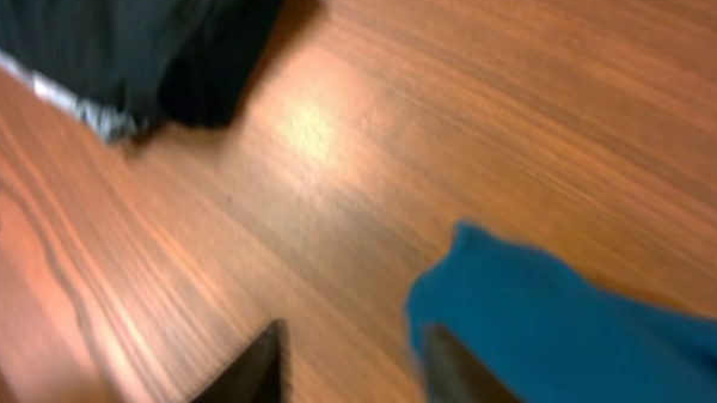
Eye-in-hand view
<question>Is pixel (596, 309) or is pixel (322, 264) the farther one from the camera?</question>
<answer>pixel (322, 264)</answer>
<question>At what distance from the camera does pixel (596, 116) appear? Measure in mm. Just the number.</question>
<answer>307</answer>
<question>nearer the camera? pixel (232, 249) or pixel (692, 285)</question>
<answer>pixel (692, 285)</answer>
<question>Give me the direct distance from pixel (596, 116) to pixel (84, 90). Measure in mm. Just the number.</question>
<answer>453</answer>
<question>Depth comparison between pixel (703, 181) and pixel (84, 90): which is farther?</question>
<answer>pixel (84, 90)</answer>
